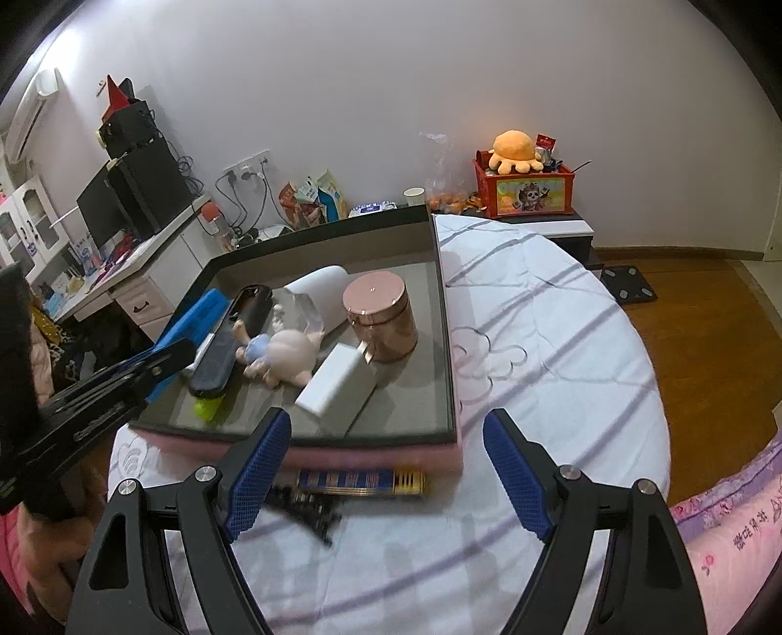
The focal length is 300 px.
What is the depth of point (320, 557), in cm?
14.3
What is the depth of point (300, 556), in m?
0.145
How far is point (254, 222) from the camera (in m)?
1.224
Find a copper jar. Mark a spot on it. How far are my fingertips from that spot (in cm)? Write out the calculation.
Where the fingertips would meet: at (388, 417), depth ≈ 12.9 cm
Copper jar: at (376, 301), depth ≈ 20.1 cm
Ahead = object depth - fingertip depth = 20.1 - 12.9 = 7.2 cm
Right of the fingertips ≈ -0.7 cm
Down from the fingertips ≈ -5.9 cm
Straight-line distance = √(ahead² + right² + down²) = √(7.2² + (-0.7)² + (-5.9)²) = 9.3 cm
